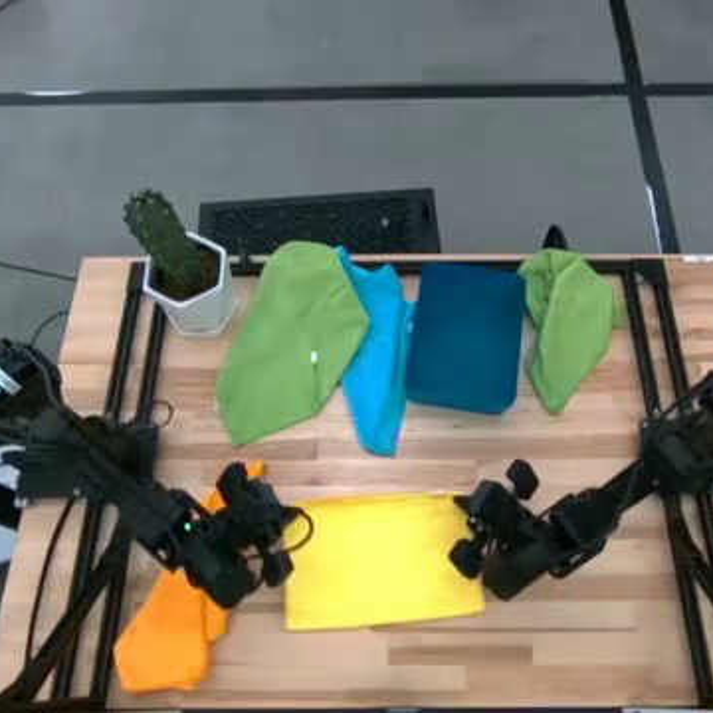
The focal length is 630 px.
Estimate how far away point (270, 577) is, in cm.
86.3
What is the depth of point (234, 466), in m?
0.924
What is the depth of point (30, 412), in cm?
73.7
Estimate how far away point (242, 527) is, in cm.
85.1
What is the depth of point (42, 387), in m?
0.717
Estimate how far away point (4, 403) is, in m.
0.679
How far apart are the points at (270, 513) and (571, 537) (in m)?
0.393
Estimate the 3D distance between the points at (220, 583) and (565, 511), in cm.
43.5
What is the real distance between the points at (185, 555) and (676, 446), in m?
0.589
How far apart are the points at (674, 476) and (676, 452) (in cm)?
2.6
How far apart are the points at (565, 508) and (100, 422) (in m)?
0.650
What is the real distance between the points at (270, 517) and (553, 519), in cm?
37.5
